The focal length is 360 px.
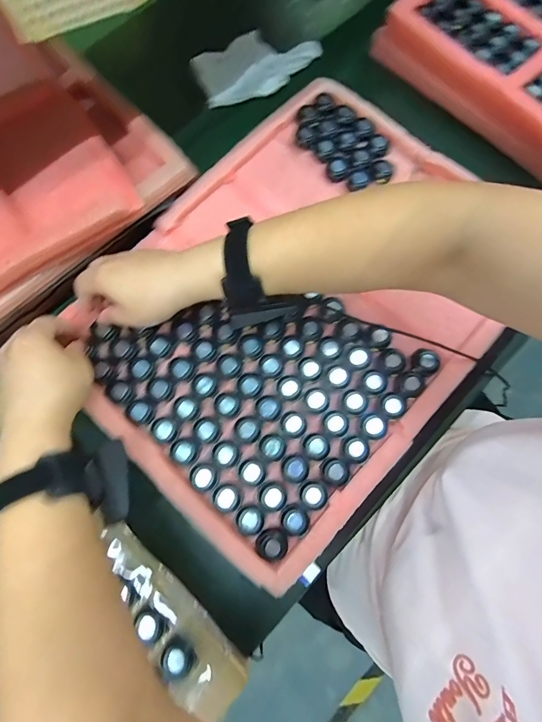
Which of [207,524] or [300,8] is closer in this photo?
[207,524]

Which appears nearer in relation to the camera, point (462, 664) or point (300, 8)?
point (462, 664)

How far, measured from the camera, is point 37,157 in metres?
0.362

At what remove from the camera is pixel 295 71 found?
514mm

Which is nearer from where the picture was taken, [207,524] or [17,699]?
[17,699]

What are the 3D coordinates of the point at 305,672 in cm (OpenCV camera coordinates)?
(9.5, 85.9, 99.5)

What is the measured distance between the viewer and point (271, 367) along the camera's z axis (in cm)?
38.3

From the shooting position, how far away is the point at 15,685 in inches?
7.42

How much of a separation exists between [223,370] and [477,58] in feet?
1.607

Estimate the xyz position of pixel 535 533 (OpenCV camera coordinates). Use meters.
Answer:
(0.164, 0.107, 0.223)

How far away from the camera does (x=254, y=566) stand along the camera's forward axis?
340 millimetres

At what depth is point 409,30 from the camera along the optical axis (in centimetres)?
46.6

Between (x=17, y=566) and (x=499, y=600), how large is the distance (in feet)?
0.950

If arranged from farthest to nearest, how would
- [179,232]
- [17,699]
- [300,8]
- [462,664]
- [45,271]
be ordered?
[300,8], [179,232], [45,271], [462,664], [17,699]

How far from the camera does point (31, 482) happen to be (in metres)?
0.247

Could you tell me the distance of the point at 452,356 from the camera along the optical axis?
15.03 inches

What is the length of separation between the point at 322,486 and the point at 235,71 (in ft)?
1.851

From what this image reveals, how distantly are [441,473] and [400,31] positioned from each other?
0.554m

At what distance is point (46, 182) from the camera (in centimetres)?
35.0

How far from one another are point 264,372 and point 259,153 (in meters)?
0.277

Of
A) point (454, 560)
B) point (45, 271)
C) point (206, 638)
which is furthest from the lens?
point (45, 271)

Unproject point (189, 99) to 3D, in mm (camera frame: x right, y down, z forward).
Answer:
(-178, -573, 791)

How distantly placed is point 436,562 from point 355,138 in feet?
1.543
